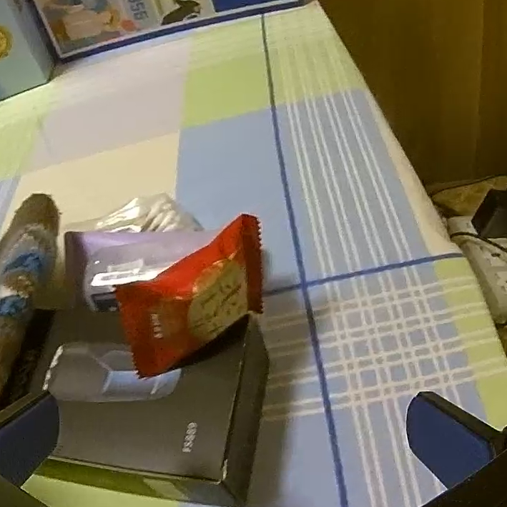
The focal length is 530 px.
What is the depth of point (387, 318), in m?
0.271
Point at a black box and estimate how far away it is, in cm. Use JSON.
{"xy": [176, 432], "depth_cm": 20.9}
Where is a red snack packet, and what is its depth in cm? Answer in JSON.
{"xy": [181, 309], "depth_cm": 20.8}
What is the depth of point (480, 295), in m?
0.266
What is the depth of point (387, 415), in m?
0.237
